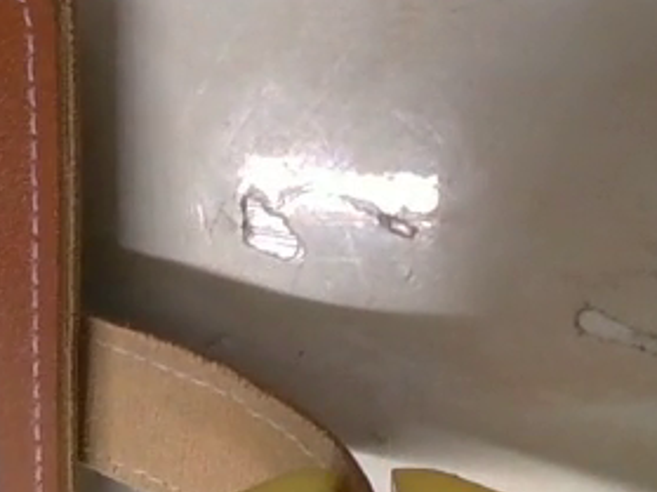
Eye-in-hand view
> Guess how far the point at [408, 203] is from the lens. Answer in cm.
About 9.6 cm
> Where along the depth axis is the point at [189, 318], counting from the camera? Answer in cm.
About 11.7 cm
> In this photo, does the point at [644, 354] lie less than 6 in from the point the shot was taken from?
Yes
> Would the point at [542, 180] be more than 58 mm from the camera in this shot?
Yes
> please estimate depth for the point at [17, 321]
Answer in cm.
About 11.4 cm
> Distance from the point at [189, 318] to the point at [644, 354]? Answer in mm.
About 55 mm
